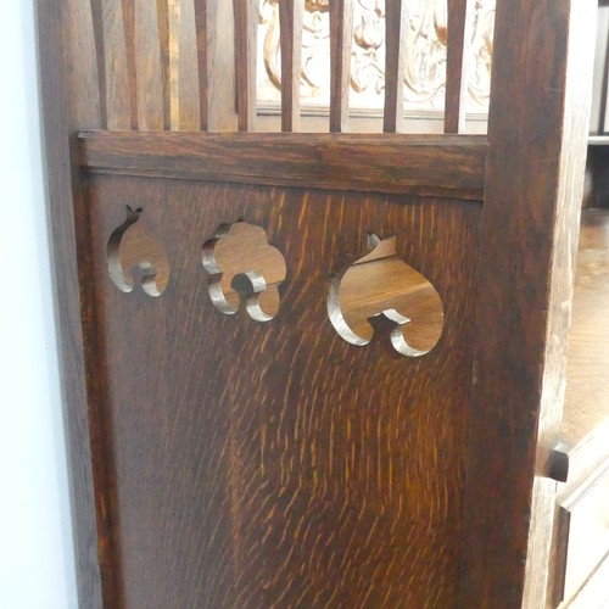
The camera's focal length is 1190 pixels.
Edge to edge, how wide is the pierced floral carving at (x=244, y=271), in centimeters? 7.1
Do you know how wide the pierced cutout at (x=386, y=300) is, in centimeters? 9.6
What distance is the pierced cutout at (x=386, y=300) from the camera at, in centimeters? 97.6
